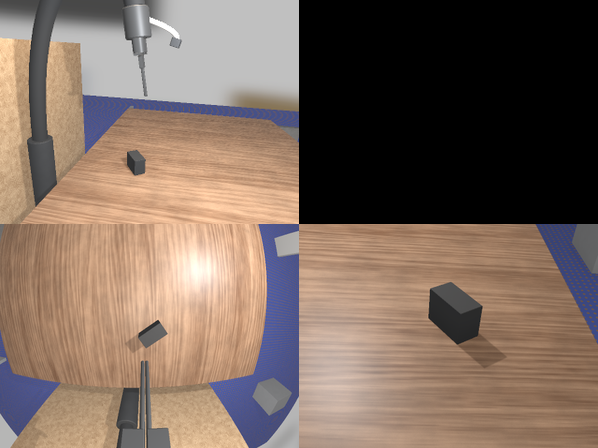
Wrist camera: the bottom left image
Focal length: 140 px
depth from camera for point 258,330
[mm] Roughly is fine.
402
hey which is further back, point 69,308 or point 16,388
point 16,388
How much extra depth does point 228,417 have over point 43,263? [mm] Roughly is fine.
277
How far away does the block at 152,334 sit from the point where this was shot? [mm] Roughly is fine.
338
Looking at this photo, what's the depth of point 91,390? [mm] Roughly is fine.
852
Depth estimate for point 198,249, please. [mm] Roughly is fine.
325
